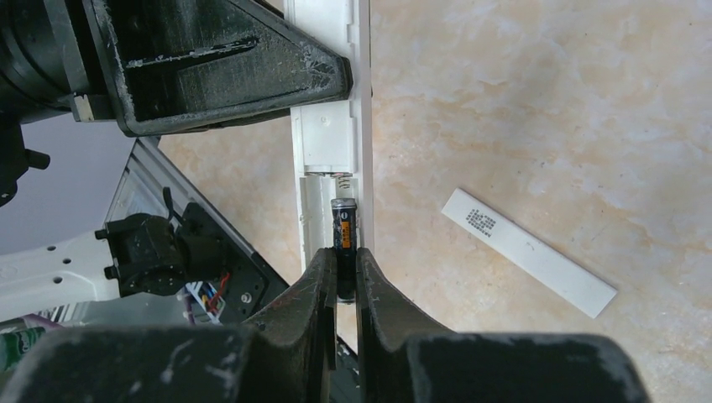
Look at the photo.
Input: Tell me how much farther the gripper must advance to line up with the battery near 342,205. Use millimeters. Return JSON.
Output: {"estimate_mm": 12}
